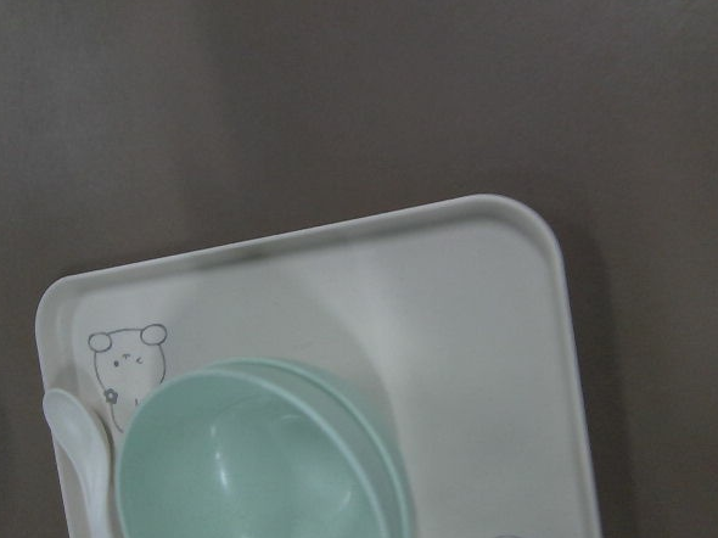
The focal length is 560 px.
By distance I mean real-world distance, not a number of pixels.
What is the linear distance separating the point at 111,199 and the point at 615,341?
0.282 meters

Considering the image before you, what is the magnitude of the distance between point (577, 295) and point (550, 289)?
0.012 metres

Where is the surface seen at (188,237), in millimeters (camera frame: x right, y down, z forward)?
(-96, -17, 316)

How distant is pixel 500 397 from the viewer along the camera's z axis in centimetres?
25.7

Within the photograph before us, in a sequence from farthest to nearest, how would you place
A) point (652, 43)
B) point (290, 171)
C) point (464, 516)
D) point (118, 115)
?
point (118, 115) → point (290, 171) → point (464, 516) → point (652, 43)

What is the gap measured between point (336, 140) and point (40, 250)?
0.690 ft

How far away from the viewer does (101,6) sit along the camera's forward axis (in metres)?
0.330

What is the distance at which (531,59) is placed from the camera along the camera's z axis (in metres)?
0.248

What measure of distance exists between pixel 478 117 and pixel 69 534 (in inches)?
13.61

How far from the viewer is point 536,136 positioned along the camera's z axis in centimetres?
24.8

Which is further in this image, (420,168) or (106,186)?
(106,186)

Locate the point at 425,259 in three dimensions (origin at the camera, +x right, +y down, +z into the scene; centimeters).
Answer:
(3.1, -0.4, 26.7)

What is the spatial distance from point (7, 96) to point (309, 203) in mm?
225

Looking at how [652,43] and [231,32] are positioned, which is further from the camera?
[231,32]

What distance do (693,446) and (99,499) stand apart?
31.4cm

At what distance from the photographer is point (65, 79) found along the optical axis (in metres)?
0.342

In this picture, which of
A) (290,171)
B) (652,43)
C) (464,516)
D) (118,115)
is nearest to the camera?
(652,43)

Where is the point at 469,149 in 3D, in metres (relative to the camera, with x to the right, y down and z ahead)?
(0.051, -0.055, 0.259)

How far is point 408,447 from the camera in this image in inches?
10.76

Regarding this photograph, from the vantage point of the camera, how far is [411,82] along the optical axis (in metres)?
0.267

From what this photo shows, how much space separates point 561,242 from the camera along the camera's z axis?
0.809 ft

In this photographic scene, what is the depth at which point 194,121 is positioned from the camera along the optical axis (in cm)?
31.1

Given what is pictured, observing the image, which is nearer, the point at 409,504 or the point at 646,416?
the point at 646,416
